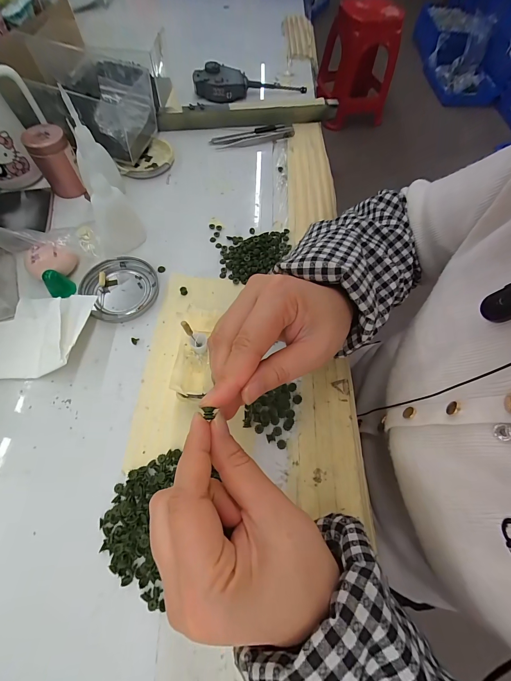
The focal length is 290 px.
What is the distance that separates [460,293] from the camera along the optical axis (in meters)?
0.227

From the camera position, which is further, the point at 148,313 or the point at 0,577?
the point at 148,313

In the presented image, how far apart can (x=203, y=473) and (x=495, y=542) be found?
16.2 centimetres

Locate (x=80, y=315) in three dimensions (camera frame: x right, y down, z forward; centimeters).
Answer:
(-17.0, -2.4, 28.0)

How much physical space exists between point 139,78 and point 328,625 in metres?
0.554

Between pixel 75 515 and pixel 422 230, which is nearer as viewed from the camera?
pixel 75 515

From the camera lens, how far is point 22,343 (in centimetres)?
27.4

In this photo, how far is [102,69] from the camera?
372 millimetres

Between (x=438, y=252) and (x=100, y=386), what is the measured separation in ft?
1.165

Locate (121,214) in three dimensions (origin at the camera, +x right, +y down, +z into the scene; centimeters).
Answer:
(-14.0, -13.2, 30.0)

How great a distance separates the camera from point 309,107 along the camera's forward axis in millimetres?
441

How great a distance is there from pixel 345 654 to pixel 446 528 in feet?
0.355

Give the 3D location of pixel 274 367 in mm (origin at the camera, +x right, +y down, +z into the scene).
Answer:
(11, 16, 172)

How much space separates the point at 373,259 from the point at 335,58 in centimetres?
228.9

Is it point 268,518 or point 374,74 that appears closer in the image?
point 268,518

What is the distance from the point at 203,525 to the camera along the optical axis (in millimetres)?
122

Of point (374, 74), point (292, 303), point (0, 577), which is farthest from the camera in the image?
point (374, 74)

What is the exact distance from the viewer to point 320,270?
0.681ft

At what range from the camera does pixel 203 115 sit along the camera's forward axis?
0.427 meters

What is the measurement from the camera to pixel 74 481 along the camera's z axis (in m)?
0.231

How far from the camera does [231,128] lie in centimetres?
44.4

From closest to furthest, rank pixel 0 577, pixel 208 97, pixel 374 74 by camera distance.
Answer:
pixel 0 577 < pixel 208 97 < pixel 374 74

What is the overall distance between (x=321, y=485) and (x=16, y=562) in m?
0.232
